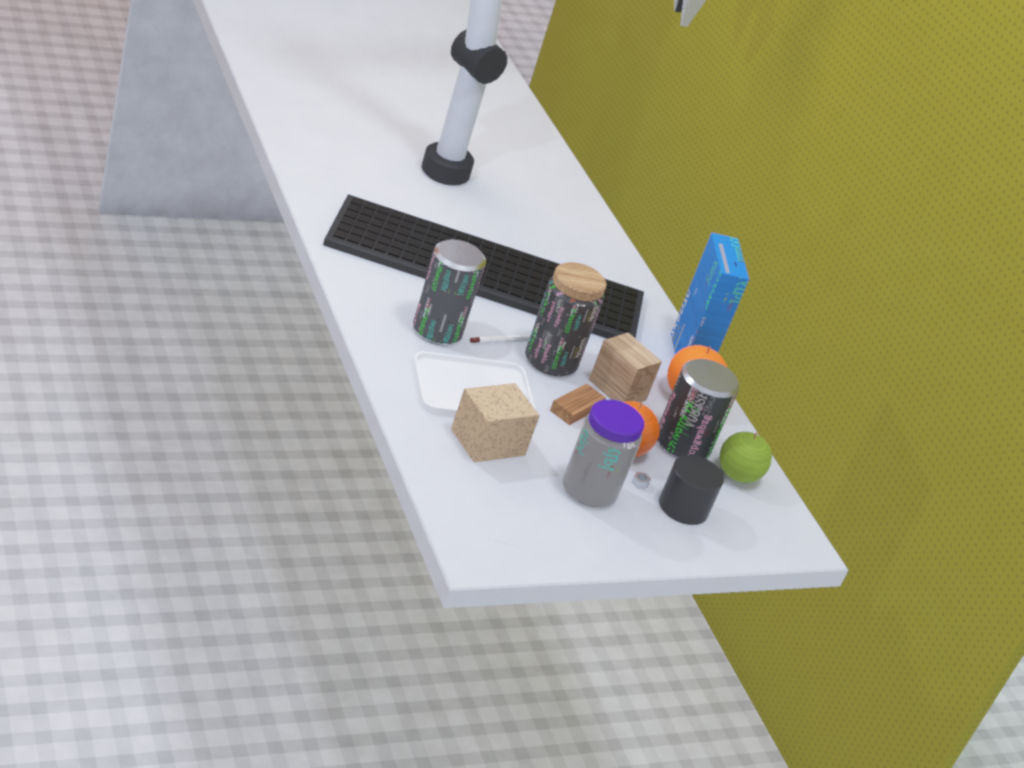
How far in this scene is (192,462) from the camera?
113.97 inches

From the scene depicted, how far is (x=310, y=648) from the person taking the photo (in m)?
2.63

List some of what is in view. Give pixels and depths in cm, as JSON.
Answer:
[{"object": "keyboard", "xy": [502, 272], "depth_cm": 229.0}]

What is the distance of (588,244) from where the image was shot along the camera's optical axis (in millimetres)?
2448

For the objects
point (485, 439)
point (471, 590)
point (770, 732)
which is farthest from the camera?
point (770, 732)

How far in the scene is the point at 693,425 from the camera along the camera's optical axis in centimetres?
205.4

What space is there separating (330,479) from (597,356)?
0.93 m

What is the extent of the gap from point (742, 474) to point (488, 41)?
0.72 meters

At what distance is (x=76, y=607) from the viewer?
2.56m

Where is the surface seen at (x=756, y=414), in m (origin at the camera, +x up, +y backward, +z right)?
(-0.050, -2.792, 0.402)

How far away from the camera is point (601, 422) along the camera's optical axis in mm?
1907

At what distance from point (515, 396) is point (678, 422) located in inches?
8.42

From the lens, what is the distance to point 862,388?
8.310 ft

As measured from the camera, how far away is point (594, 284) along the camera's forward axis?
2099 mm

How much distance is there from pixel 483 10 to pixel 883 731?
46.68 inches

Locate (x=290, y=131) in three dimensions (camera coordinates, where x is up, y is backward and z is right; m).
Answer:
(0.368, -2.472, -0.323)

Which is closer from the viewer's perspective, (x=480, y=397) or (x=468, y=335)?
(x=480, y=397)

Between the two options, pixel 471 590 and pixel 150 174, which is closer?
pixel 471 590
